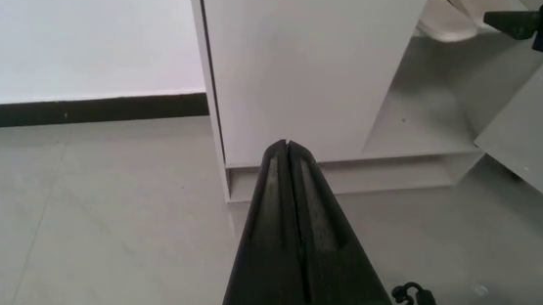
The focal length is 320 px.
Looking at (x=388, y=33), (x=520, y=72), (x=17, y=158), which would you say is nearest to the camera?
(x=388, y=33)

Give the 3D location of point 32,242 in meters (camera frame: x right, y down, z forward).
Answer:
(-0.402, 0.152, 0.514)

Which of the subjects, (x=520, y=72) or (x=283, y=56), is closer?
(x=283, y=56)

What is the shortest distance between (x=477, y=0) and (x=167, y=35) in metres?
0.457

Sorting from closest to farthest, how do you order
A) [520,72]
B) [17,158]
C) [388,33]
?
[388,33], [520,72], [17,158]

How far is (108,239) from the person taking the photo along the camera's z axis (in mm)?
526

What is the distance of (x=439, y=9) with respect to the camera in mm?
399

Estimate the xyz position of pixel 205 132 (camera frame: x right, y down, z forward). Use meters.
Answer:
(-0.139, -0.041, 0.667)

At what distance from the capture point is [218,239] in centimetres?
54.0

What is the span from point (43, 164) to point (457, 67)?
0.775 metres

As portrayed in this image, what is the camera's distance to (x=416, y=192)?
0.618m

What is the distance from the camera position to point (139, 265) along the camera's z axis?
1.654 feet

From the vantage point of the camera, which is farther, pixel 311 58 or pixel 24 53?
pixel 24 53

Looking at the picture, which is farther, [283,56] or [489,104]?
[489,104]

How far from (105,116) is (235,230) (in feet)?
1.191

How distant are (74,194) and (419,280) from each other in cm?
61.7

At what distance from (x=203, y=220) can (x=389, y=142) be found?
0.339m

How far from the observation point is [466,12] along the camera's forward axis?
1.323 ft

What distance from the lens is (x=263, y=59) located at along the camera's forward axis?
0.342 m

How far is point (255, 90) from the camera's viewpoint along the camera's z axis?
0.374 m

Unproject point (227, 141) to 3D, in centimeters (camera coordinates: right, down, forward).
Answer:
(-6.1, -1.5, 43.7)

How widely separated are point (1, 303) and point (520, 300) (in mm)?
804

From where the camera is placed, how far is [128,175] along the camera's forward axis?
0.599 metres
